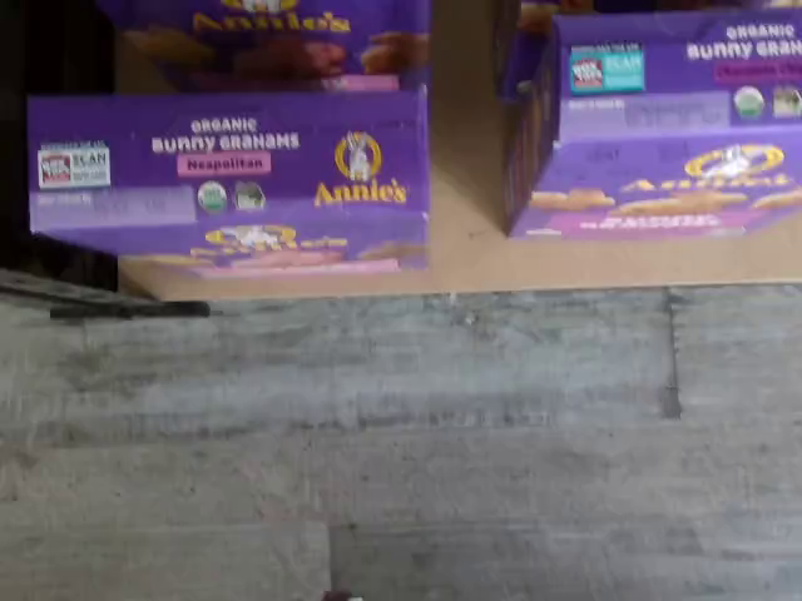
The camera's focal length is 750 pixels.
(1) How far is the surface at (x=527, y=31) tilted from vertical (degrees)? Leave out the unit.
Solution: 1
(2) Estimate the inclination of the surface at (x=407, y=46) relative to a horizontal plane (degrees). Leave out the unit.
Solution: 89
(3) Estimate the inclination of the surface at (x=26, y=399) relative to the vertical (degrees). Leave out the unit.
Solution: 90
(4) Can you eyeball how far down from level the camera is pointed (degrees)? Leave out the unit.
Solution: 83
